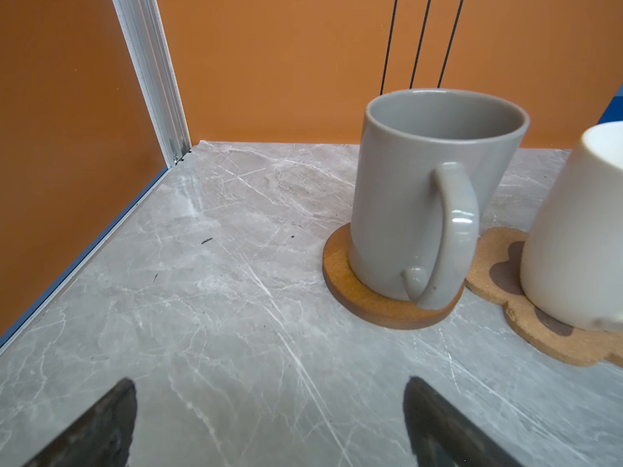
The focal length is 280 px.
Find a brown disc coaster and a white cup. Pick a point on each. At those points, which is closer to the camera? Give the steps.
Brown disc coaster: at (396, 314), depth ~ 19.6 cm
White cup: at (596, 275), depth ~ 14.9 cm
Comparison: 14.9 < 19.6
Closer: white cup
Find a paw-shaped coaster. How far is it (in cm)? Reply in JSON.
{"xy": [591, 350], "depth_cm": 17.1}
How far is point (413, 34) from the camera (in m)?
0.353
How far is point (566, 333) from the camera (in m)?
0.180
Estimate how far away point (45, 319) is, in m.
0.229
